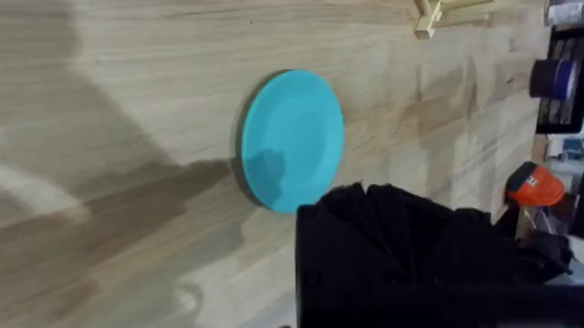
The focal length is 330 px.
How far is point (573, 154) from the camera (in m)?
2.168
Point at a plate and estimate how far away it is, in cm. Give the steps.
Position in the image: (293, 123)
Edges: (292, 70), (292, 211)
Size in pixels = 211 - 70 = 141 px
Physical size ≈ 11.4 cm
Distance = focal length × physical size / size in pixels = 330 × 11.4 / 141 = 26.7 cm
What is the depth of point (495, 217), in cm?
81.5
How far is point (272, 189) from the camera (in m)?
0.261
